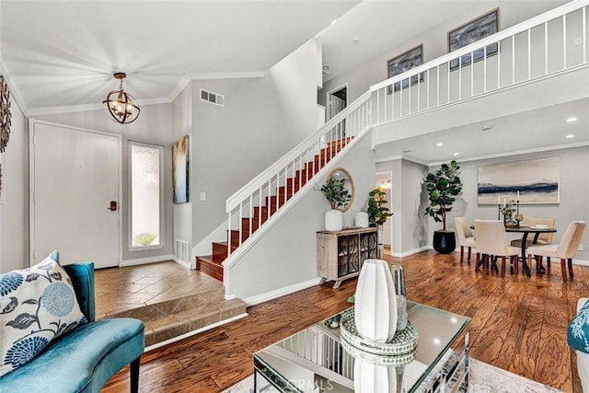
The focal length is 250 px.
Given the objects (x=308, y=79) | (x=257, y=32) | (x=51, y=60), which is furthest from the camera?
(x=308, y=79)

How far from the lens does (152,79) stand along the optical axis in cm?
349

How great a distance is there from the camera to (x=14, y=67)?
228 cm

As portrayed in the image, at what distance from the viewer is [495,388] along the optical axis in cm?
162

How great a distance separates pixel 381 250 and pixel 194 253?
311 centimetres

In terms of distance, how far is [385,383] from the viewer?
1.13 metres

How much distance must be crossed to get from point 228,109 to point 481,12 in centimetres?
525

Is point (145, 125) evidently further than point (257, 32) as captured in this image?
Yes

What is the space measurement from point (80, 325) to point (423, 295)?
3.45 m

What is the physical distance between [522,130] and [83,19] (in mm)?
5636

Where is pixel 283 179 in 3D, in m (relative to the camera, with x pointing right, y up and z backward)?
(-0.20, 0.32, -4.64)

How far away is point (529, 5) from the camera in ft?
14.4

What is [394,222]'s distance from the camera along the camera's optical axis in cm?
595

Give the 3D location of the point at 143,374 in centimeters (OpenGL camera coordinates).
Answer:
(-106, -124, -175)

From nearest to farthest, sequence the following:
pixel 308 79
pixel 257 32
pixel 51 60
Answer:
pixel 51 60 < pixel 257 32 < pixel 308 79

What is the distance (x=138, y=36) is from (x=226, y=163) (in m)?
1.98

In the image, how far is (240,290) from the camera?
9.41ft

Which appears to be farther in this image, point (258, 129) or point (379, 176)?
point (379, 176)

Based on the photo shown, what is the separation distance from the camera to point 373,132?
15.4 ft

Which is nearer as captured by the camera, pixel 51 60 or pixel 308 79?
pixel 51 60

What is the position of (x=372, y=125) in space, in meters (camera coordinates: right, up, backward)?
(1.46, 1.33, -4.69)

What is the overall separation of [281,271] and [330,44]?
5.64 m

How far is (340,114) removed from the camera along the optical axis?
4.45m
